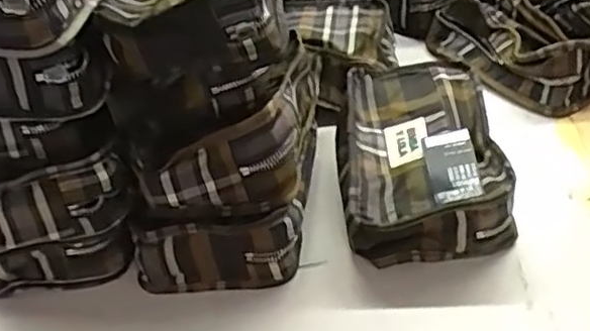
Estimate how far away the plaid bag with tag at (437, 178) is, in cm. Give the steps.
Edges: (427, 61), (425, 261)
True span ≈ 16.4 cm
Span in the image = √((427 - 425)² + (261 - 61)²) = 200 px
Focal length ≈ 660 px
Depth = focal length × true span / span in the image = 660 × 16.4 / 200 = 54.1 cm
